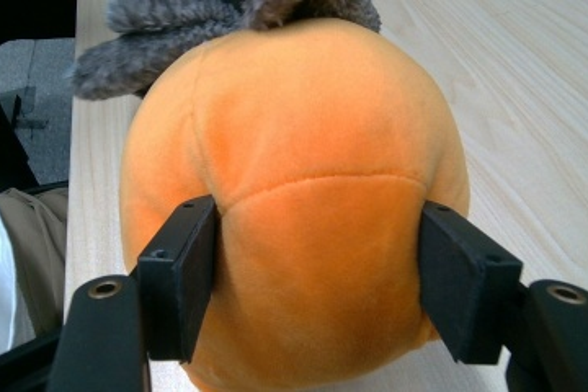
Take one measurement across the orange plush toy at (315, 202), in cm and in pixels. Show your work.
True span ≈ 10.2 cm
Edge pixels: (123, 234), (466, 177)
Apparent span = sqrt((466 - 123)^2 + (234 - 177)^2) = 348 px
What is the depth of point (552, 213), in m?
0.179
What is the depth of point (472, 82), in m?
0.235
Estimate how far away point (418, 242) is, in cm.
8.8
